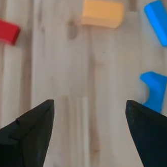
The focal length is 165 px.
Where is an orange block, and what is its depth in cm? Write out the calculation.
Location: (102, 13)
Opposite edges: (83, 11), (123, 15)
Apparent span = sqrt((123 - 83)^2 + (15 - 11)^2) = 40 px
Physical span ≈ 6.3 cm
Distance from the camera = focal length * physical span / apparent span = 165 * 6.3 / 40 = 26.0 cm
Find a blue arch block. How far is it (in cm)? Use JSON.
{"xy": [153, 90], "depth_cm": 25.0}
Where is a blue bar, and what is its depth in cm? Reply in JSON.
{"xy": [161, 22], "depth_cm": 26.5}
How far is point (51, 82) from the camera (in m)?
0.256
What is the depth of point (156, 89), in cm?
24.6
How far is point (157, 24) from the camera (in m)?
0.266
